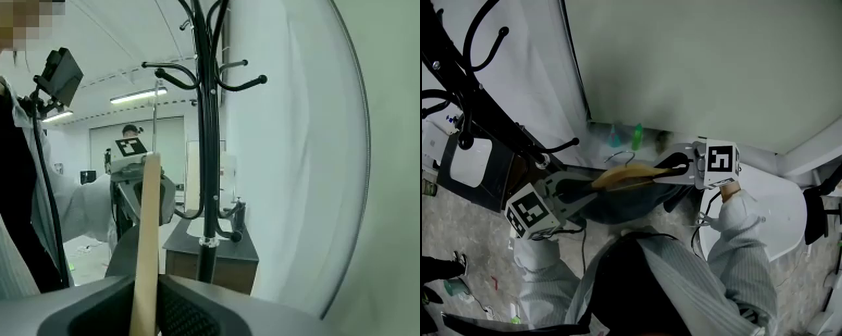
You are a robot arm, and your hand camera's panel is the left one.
**How long would a straight line from the spot at (180, 54) to the coat rack at pixel (206, 96) be? [m]**
2.64 m

**How long would a straight line from the spot at (83, 138) to the spot at (297, 225) be? [m]**
5.51 m

**How long would a straight line from the spot at (208, 173) to the spot at (192, 113) be? [m]**
4.46 m

**How long would a straight line from the spot at (83, 87) to the spot at (217, 195) be? [m]**
3.76 m

**What's the camera depth reading for the coat rack at pixel (206, 96)? [m]**
0.38 m

**I'd like the distance from the camera to the spot at (297, 225). [m]**
0.48 m

**What's the depth of the spot at (180, 54) in this frame? [m]**
2.41 m

**am i right that the spot at (192, 113) is further from camera than the spot at (208, 173)**
yes

